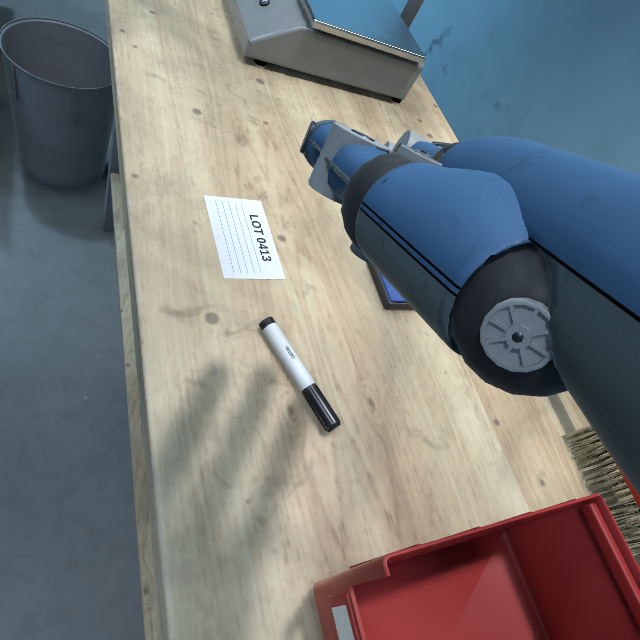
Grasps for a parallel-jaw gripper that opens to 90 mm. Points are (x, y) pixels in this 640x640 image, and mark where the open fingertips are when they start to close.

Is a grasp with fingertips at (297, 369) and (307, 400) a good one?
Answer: No

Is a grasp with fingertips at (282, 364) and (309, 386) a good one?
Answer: No

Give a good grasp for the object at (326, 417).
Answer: [[281, 381], [309, 369]]

